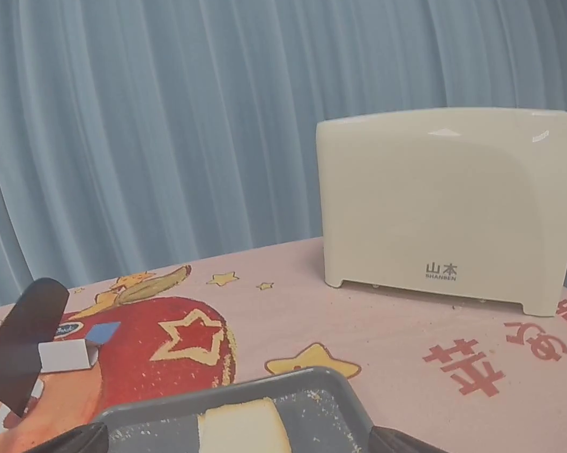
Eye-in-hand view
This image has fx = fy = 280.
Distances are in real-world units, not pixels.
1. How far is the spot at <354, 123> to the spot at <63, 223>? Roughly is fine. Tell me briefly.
Roughly 39 inches in a straight line.
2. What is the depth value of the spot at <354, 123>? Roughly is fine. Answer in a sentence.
It's roughly 9 inches from the lens.
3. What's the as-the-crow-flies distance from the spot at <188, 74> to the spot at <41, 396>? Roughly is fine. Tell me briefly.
Approximately 35 inches.
